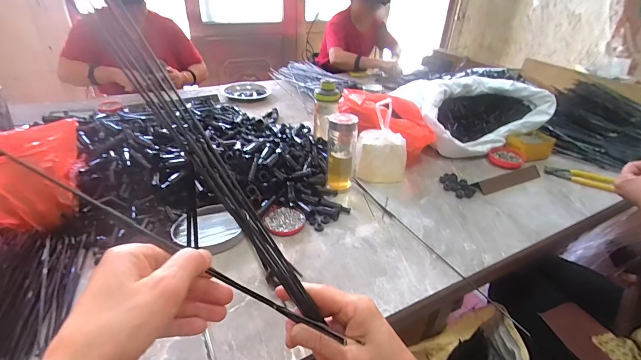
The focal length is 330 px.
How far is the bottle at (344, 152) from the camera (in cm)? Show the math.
Edges: (343, 113), (341, 192)
Physical span ≈ 18.2 cm
Span in pixels = √((343 − 341)² + (192 − 113)²) = 79 px
Depth = focal length × physical span ÷ span in pixels = 330 × 18.2 ÷ 79 = 76.0 cm
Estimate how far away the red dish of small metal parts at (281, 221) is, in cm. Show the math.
Edges: (263, 220), (305, 220)
Physical span ≈ 8.7 cm
Span in pixels = 305 − 263 = 42 px
Depth = focal length × physical span ÷ span in pixels = 330 × 8.7 ÷ 42 = 68.4 cm
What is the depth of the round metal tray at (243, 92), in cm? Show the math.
Edges: (222, 92), (271, 92)
Physical span ≈ 19.7 cm
Span in pixels = 271 − 222 = 49 px
Depth = focal length × physical span ÷ span in pixels = 330 × 19.7 ÷ 49 = 132.7 cm
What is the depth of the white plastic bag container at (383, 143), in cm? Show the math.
Edges: (387, 97), (384, 183)
Physical span ≈ 21.3 cm
Span in pixels = √((387 − 384)² + (183 − 97)²) = 86 px
Depth = focal length × physical span ÷ span in pixels = 330 × 21.3 ÷ 86 = 81.7 cm
